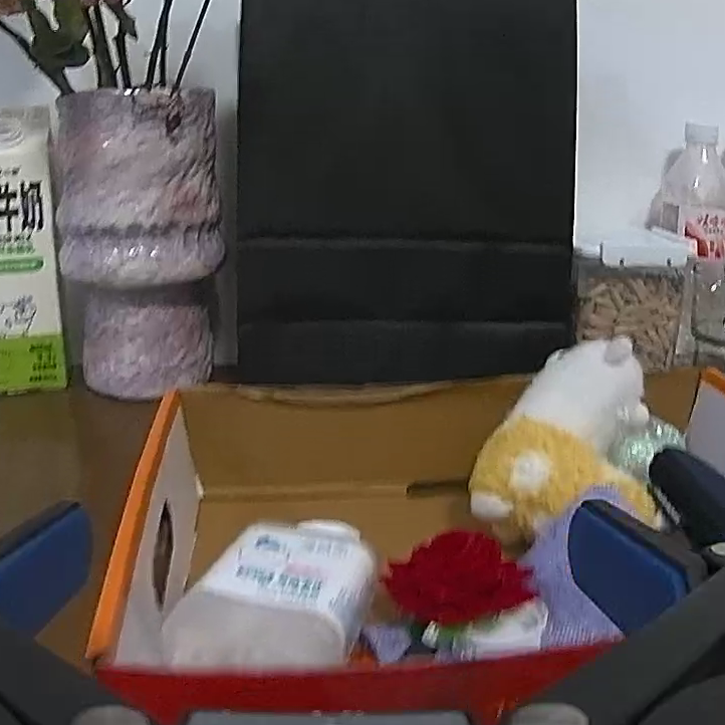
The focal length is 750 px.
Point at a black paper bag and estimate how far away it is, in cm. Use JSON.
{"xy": [405, 173], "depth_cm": 53.9}
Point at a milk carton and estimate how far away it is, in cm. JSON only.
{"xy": [15, 253], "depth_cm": 56.2}
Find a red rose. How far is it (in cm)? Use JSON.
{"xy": [460, 579], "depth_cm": 28.1}
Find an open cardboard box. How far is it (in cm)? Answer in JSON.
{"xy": [139, 534], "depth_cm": 27.0}
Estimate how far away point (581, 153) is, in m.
0.65
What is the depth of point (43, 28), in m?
0.49
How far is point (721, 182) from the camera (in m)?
0.62
